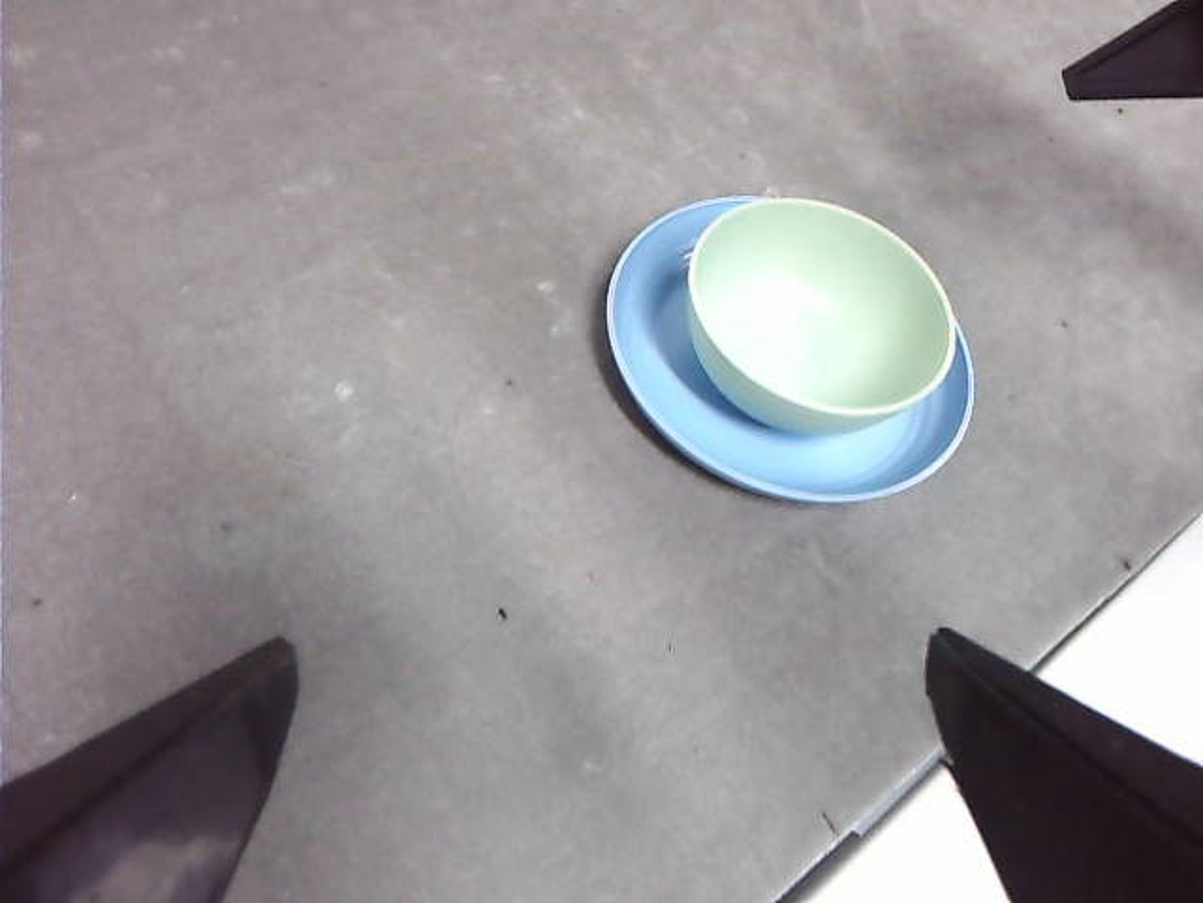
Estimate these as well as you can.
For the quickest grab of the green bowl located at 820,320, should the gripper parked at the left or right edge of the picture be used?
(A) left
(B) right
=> B
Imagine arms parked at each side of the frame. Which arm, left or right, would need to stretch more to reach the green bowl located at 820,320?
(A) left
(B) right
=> A
